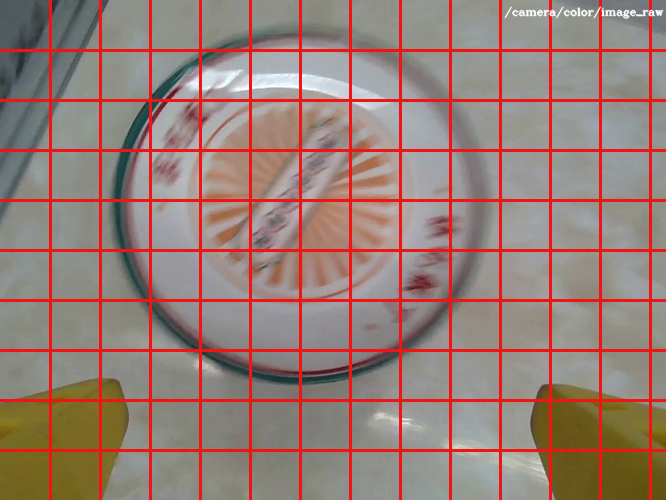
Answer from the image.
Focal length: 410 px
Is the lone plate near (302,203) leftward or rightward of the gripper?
For the lone plate near (302,203), it's left.
